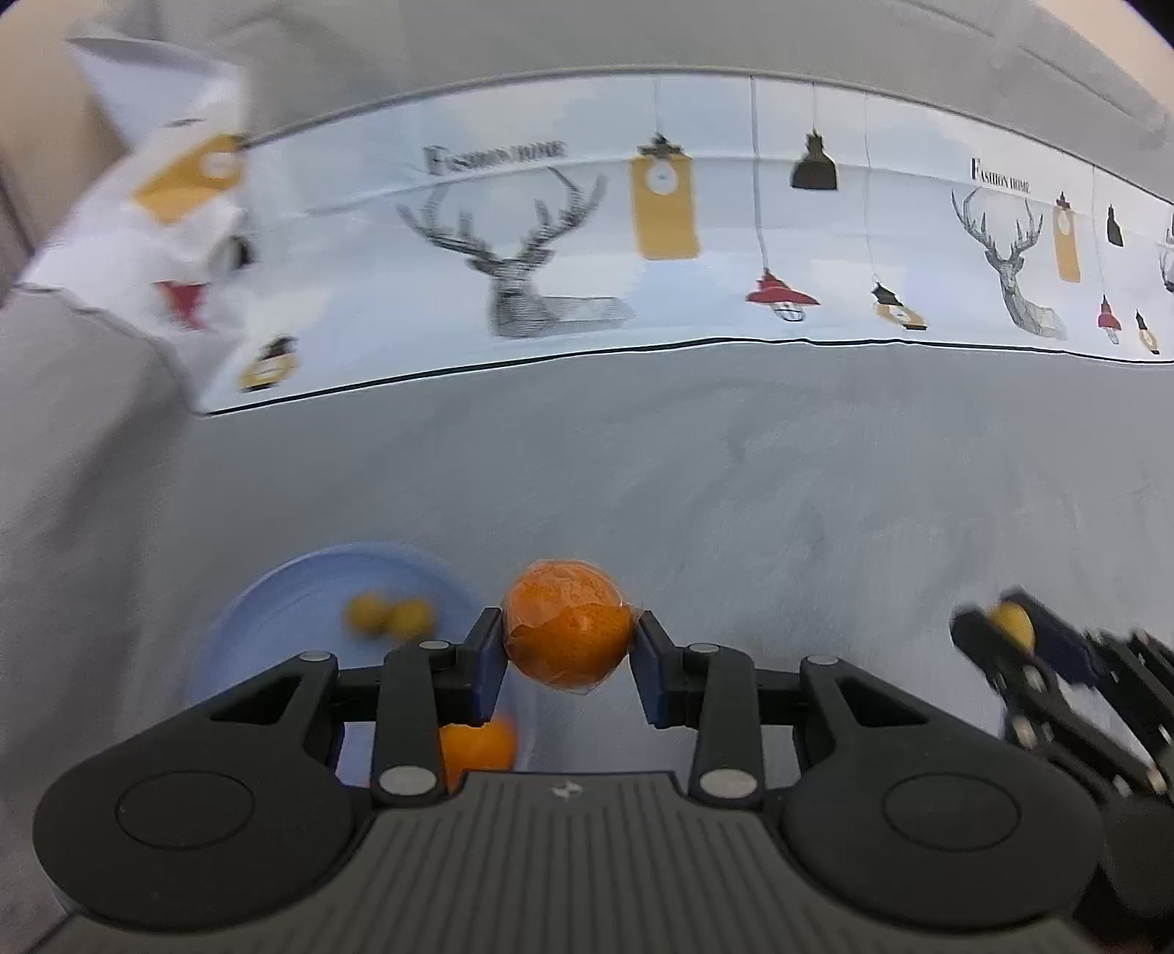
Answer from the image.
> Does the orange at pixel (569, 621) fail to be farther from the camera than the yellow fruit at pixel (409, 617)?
Yes
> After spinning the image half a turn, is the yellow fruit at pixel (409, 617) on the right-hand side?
Yes
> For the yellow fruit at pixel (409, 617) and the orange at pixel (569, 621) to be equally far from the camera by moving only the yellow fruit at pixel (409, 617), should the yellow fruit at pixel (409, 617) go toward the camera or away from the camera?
Toward the camera
